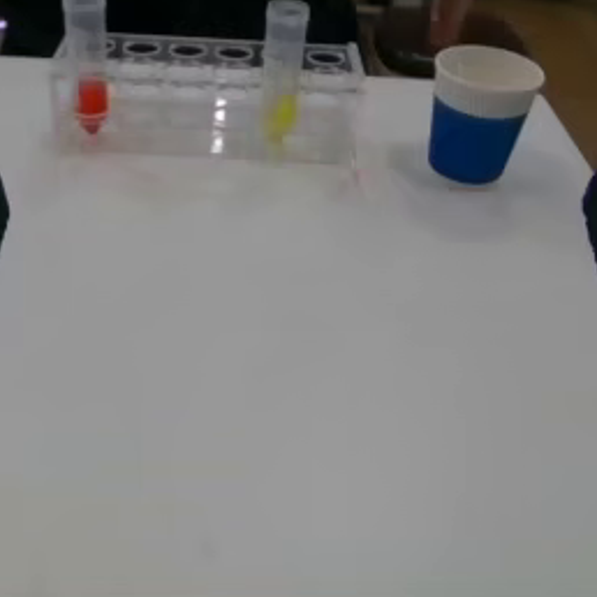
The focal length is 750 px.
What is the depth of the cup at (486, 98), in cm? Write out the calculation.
Real size ~ 10.1 cm
Endpoints: (480, 185), (491, 48)
Apparent size = sqrt((491 - 480)**2 + (185 - 48)**2) = 137 px
Depth = focal length * real size / apparent size = 750 * 10.1 / 137 = 55.3 cm
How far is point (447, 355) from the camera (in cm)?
43.7
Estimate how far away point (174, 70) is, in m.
0.653
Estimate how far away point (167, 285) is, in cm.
47.6
